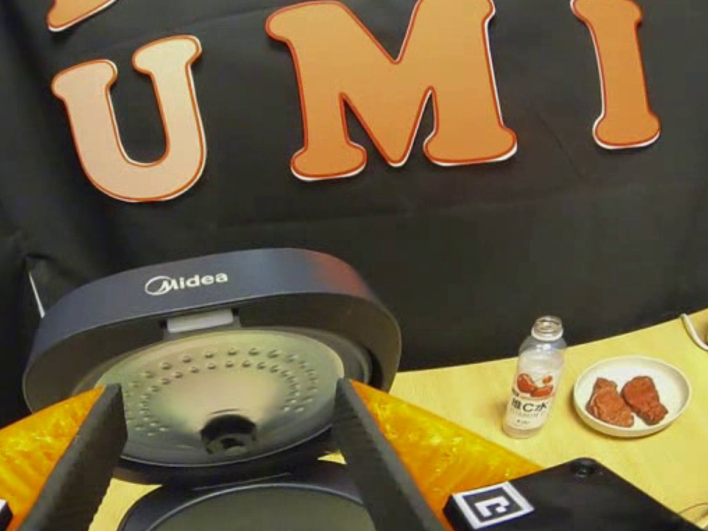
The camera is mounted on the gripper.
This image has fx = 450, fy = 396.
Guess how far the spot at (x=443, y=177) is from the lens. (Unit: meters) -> 0.690 meters
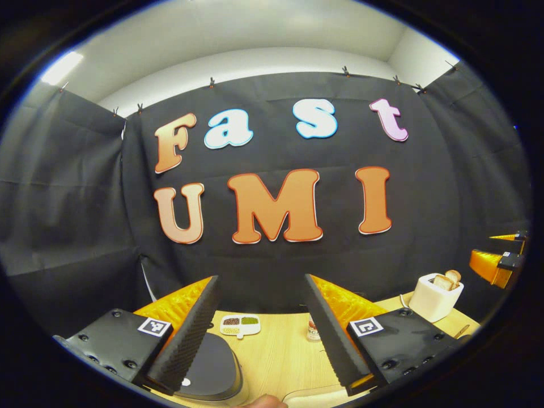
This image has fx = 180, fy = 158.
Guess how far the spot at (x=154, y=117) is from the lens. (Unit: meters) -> 0.852 meters
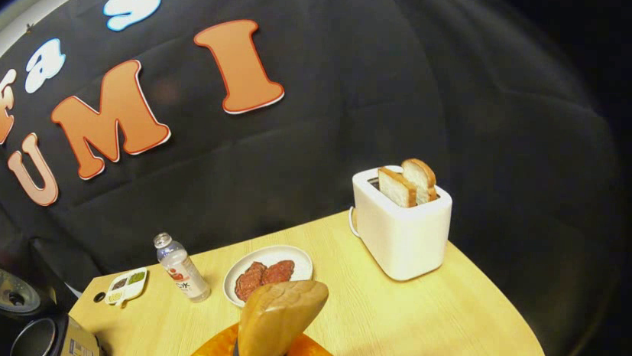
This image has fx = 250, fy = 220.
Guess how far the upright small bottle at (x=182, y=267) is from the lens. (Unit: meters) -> 0.412 meters
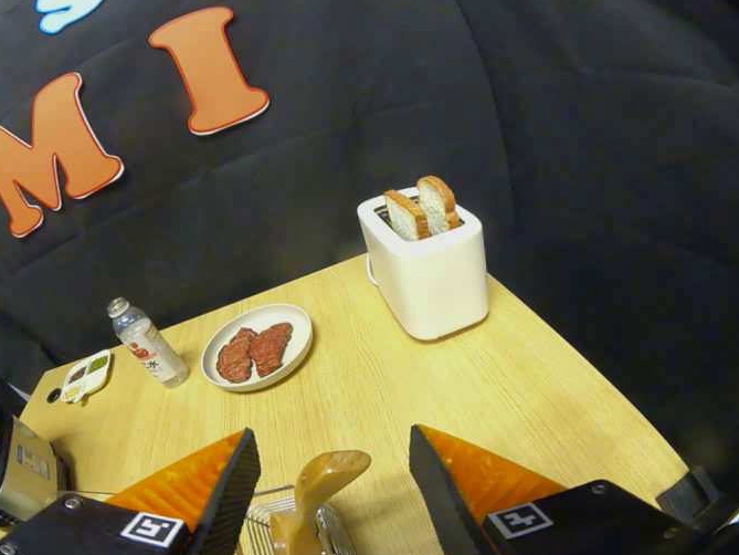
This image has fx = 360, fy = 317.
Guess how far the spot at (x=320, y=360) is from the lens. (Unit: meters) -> 0.501 meters
